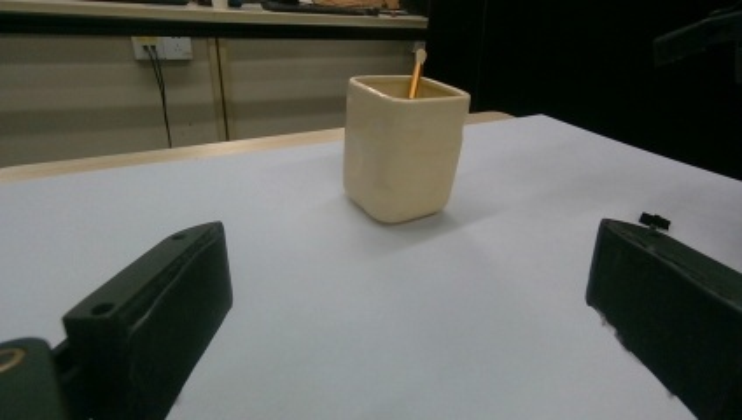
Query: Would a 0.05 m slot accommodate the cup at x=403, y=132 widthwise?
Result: Nope
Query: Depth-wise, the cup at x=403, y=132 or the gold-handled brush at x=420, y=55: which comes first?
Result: cup
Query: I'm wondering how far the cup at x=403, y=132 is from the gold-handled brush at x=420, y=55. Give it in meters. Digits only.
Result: 0.110
